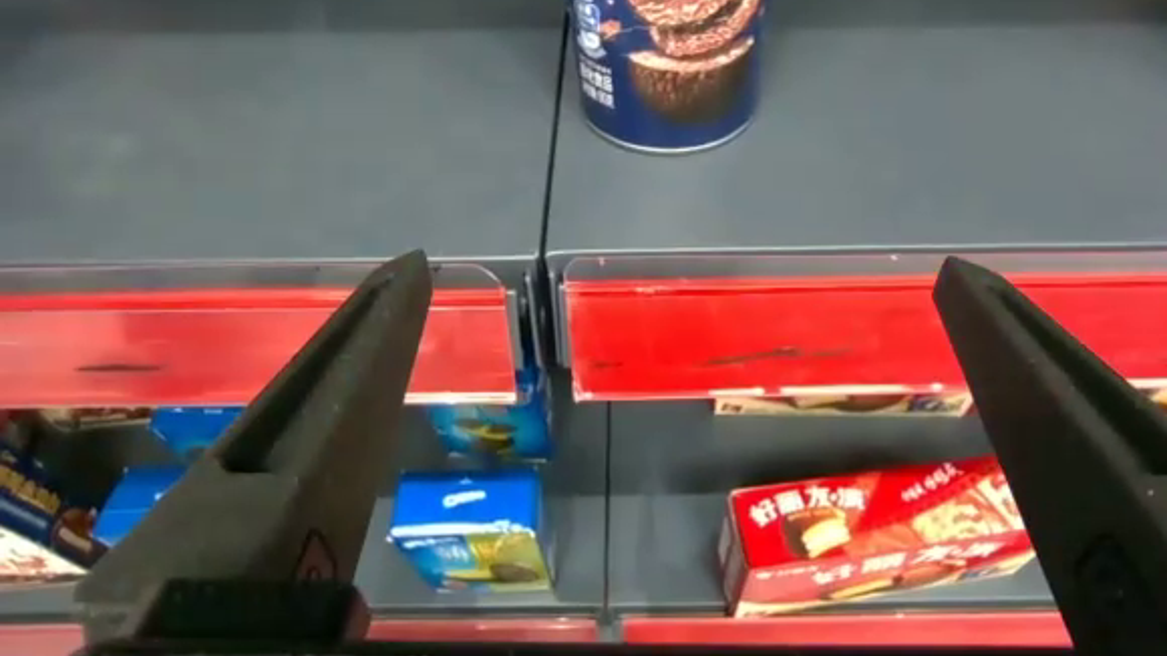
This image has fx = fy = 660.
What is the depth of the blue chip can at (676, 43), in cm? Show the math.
Real span ≈ 6.2 cm
Edge pixels: (576, 43), (757, 43)
Span in pixels = 757 − 576 = 181 px
Depth = focal length × real span ÷ span in pixels = 660 × 6.2 ÷ 181 = 22.6 cm
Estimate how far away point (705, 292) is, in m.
0.205
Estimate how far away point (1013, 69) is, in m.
0.276
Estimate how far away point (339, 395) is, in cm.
8.6
